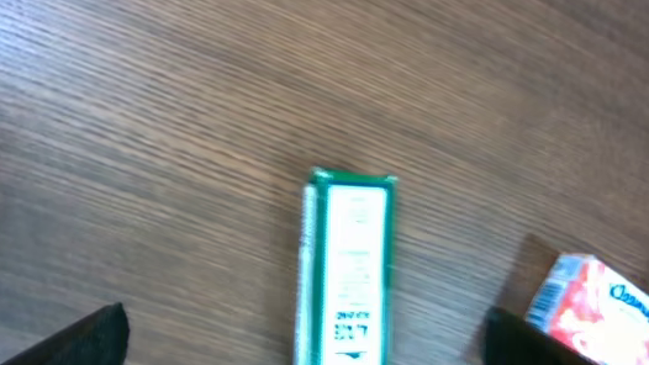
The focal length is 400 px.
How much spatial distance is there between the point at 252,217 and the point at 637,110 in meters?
0.23

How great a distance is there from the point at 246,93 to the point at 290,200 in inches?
2.06

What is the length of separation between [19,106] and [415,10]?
0.606 ft

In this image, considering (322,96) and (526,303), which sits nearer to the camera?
(322,96)

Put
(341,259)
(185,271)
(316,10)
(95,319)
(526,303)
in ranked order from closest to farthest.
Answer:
(95,319) → (341,259) → (185,271) → (316,10) → (526,303)

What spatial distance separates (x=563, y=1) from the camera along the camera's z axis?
0.745ft

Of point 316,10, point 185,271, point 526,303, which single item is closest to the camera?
point 185,271

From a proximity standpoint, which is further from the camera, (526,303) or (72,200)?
(526,303)

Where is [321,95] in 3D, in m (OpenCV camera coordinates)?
(-0.002, -0.041, 0.187)

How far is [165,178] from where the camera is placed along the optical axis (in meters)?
0.17

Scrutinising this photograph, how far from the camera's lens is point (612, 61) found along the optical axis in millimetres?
234

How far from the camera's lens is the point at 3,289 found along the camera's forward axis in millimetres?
150

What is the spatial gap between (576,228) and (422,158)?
0.320 feet

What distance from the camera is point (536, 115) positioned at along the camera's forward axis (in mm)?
218

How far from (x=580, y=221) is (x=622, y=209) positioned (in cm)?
3.0

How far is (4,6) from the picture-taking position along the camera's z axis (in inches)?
6.08

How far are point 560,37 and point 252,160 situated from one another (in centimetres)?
18.4

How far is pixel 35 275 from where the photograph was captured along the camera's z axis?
0.502ft

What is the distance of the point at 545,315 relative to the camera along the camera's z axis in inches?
7.66

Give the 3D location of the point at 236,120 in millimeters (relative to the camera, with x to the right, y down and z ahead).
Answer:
(-40, -28, 176)

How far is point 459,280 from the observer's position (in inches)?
7.93

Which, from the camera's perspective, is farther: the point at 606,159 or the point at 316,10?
the point at 606,159

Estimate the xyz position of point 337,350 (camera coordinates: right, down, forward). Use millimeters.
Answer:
(4, 60, 143)
